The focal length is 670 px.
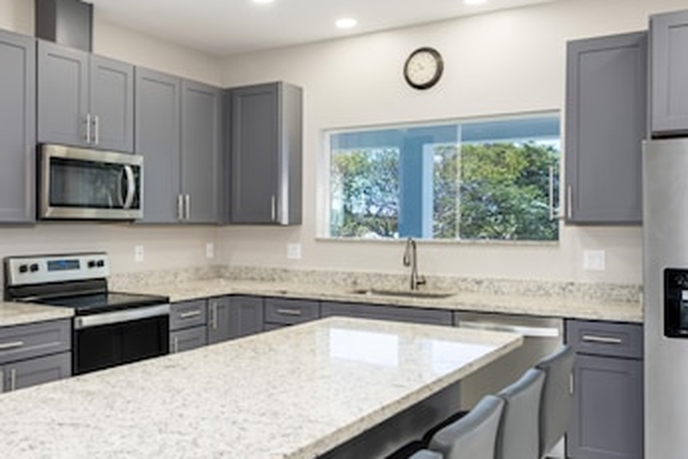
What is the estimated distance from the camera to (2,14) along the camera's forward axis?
3769 millimetres

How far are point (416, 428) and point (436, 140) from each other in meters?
2.60

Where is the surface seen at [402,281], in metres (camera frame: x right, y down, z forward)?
(0.40, 0.36, 4.78)

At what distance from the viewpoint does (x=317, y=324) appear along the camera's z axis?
2909mm

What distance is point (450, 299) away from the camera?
4.19 meters

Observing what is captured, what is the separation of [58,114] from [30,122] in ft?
0.67

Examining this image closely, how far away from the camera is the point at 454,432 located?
1.52 metres

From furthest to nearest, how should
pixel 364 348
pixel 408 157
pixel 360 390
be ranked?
pixel 408 157, pixel 364 348, pixel 360 390

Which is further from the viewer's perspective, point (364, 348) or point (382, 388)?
point (364, 348)

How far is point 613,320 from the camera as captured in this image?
11.7ft

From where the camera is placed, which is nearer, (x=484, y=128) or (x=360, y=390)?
(x=360, y=390)

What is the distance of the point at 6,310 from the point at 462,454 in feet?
8.88

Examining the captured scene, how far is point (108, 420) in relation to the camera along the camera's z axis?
1.45 meters

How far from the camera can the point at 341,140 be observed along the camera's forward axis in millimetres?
5172

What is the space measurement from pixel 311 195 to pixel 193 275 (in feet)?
3.78

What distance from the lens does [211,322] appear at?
4.50m

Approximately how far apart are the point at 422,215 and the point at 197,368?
303cm

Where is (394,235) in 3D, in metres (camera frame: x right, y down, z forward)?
(0.36, 0.04, 4.91)

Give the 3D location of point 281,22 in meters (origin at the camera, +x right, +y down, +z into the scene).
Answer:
(-0.44, -1.43, 4.63)

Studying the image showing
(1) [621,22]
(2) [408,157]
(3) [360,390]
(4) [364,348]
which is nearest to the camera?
(3) [360,390]

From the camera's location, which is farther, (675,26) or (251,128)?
(251,128)

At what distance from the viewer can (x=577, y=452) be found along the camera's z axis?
12.1ft

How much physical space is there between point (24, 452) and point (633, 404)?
10.3 feet
